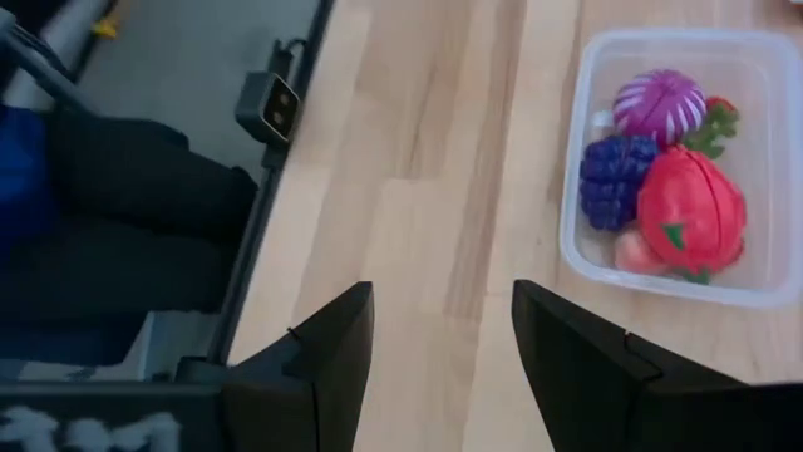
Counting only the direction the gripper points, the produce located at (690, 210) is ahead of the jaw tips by 0.107 m.
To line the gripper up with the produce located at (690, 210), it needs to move 0.142 m right.
